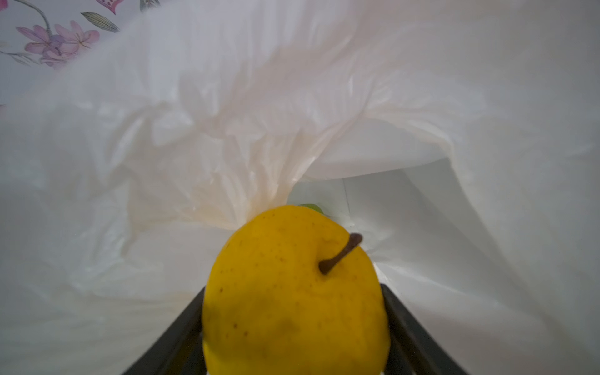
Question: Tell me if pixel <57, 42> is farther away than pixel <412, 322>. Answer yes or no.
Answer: Yes.

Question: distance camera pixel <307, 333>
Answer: About 61 mm.

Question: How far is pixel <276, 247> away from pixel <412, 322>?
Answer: About 51 mm.

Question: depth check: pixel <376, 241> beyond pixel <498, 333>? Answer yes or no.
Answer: Yes.

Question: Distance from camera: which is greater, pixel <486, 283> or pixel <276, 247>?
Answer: Pixel <486, 283>.

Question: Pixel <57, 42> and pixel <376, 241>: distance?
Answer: About 576 mm.

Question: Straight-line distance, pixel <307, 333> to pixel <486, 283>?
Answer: About 172 mm.

